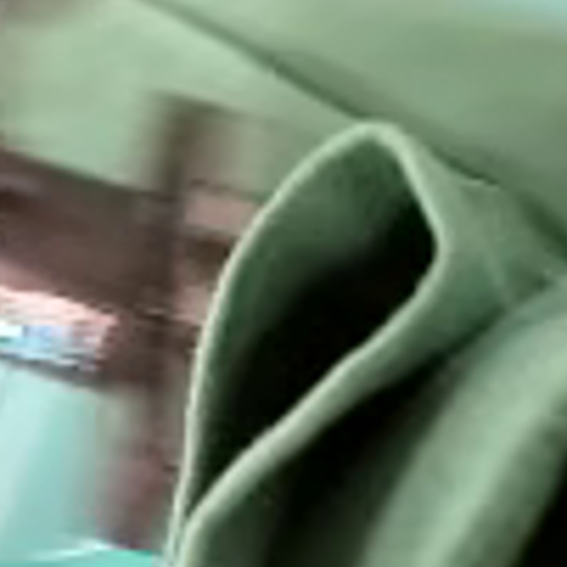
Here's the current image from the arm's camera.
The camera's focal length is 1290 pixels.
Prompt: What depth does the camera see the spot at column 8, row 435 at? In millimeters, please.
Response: about 570 millimeters

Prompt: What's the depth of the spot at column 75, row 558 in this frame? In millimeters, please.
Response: about 535 millimeters

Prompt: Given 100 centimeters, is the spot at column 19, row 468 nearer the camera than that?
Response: yes

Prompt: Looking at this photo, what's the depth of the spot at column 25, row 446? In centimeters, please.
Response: about 56.2 centimeters

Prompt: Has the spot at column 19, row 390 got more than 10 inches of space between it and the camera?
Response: yes

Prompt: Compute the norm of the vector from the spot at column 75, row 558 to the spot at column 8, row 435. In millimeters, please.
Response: about 70 millimeters

